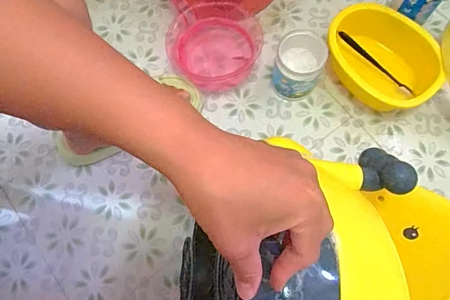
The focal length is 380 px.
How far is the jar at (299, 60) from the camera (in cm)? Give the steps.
Opposite edges: (298, 29), (298, 98)
Physical size: about 12.4 cm
Size in pixels = 98 - 29 = 69 px
Depth = focal length * physical size / size in pixels = 380 * 12.4 / 69 = 68.3 cm
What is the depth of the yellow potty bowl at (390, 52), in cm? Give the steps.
Opposite edges: (329, 58), (442, 59)
Physical size: about 20.8 cm
Size in pixels = sqrt((442 - 329)^2 + (59 - 58)^2) = 113 px
Depth = focal length * physical size / size in pixels = 380 * 20.8 / 113 = 69.9 cm
